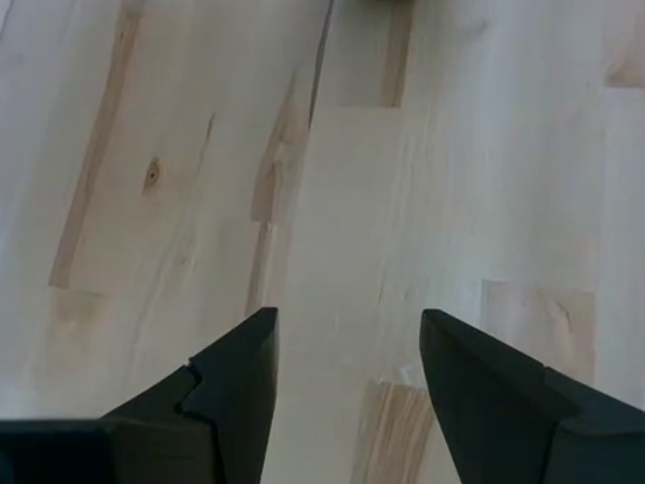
range pixel (x=546, y=350) to pixel (x=555, y=338) (centimetres) = 0.7
pixel (x=178, y=192) depth from viewpoint (centimetres) = 26.5
nearest pick (pixel (x=296, y=387), pixel (x=226, y=364)) = pixel (x=226, y=364)
depth reading for pixel (x=501, y=251) (centimetres) = 22.5
